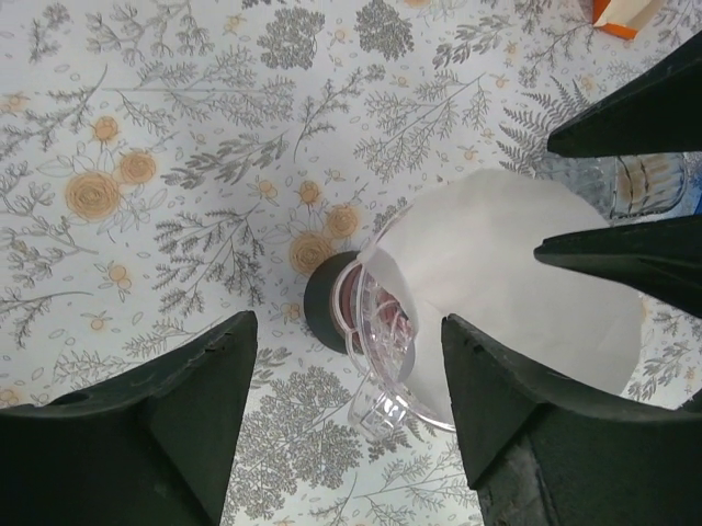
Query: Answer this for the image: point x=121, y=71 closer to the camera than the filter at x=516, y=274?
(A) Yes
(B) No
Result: B
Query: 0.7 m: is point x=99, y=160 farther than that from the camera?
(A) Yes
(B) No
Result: B
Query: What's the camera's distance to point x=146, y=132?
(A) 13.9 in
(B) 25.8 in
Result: A
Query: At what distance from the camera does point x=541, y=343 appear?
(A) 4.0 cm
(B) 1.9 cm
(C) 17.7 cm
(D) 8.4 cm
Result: C
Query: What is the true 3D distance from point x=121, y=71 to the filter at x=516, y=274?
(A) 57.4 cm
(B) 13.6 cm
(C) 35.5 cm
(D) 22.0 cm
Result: C
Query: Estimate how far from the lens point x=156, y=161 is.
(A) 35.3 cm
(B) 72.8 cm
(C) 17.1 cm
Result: A
